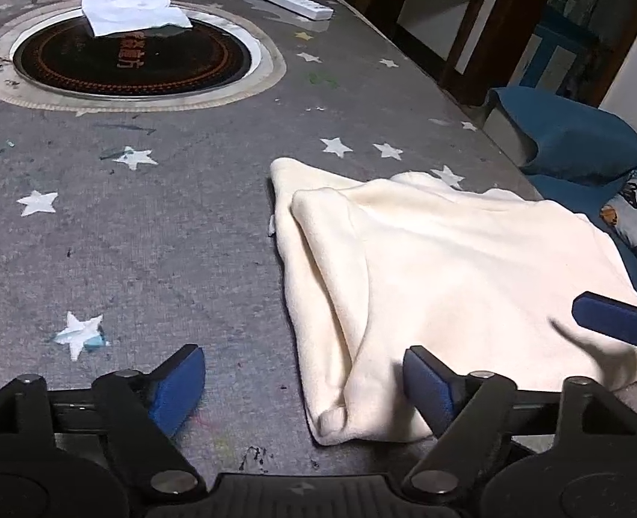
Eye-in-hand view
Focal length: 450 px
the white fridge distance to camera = Not visible.
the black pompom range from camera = No black pompom in this image.
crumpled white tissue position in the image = (130,5)
